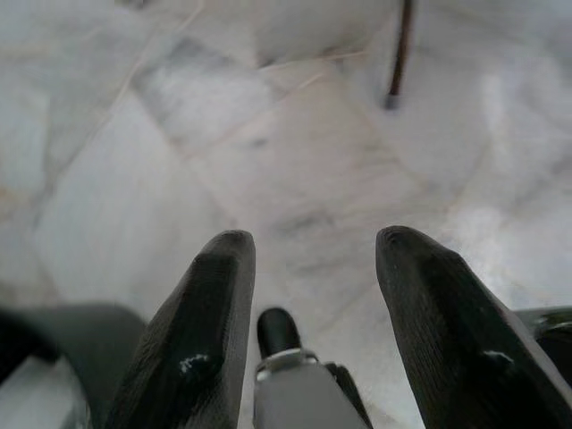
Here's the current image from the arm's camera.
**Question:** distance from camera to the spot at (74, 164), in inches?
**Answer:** Estimated at 25.8 in.

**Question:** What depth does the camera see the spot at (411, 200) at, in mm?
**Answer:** About 660 mm from the camera.

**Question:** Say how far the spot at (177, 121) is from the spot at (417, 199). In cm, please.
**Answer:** About 46.8 cm apart.

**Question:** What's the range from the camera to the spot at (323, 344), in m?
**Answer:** About 0.622 m from the camera.

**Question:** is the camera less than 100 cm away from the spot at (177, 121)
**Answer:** Yes.

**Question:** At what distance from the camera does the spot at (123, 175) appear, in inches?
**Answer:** I'd say 25.8 in.

